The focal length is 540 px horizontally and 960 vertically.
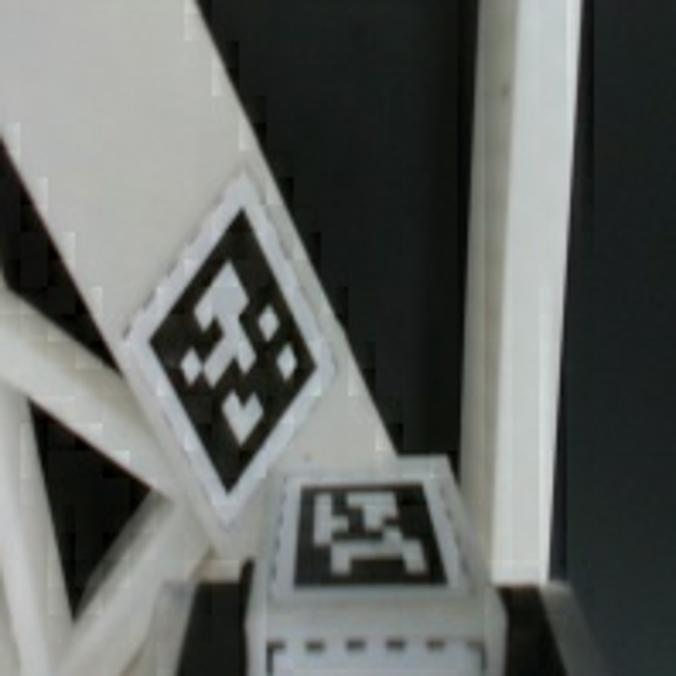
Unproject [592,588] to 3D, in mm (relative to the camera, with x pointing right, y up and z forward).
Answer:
(102, -57, 221)

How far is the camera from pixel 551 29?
162 millimetres

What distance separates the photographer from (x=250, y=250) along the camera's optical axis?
0.089 m

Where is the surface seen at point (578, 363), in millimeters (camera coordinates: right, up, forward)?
(92, -5, 209)

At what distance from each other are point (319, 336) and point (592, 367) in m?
0.155

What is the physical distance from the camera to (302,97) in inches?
7.17

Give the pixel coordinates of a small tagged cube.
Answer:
(367,534)

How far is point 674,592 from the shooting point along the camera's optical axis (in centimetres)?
22.6

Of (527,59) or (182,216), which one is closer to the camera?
(182,216)

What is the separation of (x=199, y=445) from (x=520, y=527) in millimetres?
121

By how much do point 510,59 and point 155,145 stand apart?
4.63 inches

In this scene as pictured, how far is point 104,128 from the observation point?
0.084 m

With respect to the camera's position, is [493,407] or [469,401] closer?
[493,407]

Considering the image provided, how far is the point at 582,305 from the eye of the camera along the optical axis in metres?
0.206

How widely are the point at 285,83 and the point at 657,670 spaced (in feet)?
0.667

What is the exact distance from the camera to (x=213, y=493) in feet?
0.305

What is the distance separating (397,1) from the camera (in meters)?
0.184

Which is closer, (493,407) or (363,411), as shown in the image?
(363,411)
